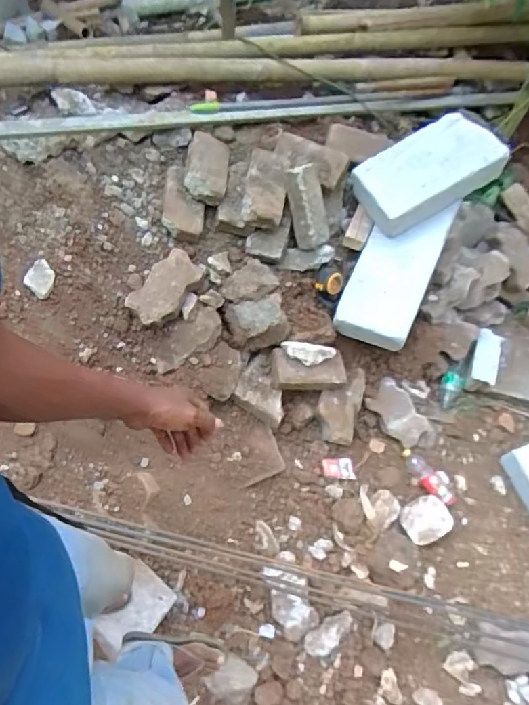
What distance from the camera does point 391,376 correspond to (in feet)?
5.51

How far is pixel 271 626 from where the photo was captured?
1.40 m

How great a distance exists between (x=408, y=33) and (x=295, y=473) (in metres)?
1.67

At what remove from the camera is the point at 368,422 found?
1678mm

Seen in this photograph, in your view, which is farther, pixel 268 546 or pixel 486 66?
pixel 486 66

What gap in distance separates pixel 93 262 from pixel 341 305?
691 millimetres

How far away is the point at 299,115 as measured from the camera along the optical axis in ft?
5.49

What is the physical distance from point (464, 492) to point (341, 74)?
1.49 metres

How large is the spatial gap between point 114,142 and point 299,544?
49.45 inches

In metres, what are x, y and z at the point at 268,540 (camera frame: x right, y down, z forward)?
(0.010, 0.538, 1.474)

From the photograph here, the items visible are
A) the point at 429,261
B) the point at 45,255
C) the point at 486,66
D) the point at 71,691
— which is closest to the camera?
the point at 71,691

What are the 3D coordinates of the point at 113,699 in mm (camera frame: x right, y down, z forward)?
(-175, 403, 569)

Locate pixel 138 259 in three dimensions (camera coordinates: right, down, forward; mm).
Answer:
(-350, -257, 1431)

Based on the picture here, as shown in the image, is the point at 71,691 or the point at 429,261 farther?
the point at 429,261

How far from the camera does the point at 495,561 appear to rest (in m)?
1.60

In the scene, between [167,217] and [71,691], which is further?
[167,217]

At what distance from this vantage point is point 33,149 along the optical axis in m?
1.38

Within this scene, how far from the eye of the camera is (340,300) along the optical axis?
151.2 centimetres

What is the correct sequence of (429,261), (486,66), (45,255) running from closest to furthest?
(45,255)
(429,261)
(486,66)

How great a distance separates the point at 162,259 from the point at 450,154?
834 millimetres

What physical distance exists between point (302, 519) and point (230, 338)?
58.2 centimetres

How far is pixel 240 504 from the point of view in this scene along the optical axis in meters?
1.47

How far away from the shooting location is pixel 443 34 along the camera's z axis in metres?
2.14
